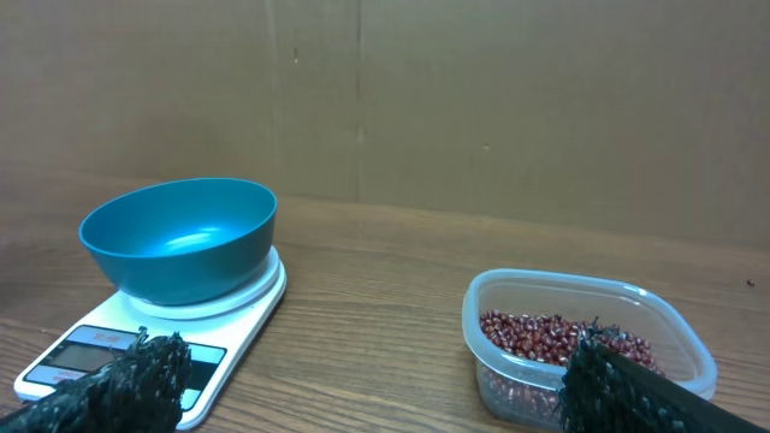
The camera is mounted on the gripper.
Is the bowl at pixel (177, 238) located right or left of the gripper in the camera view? Left.
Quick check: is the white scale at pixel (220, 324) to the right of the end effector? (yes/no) No.
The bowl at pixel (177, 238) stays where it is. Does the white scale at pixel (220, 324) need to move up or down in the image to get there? Up.
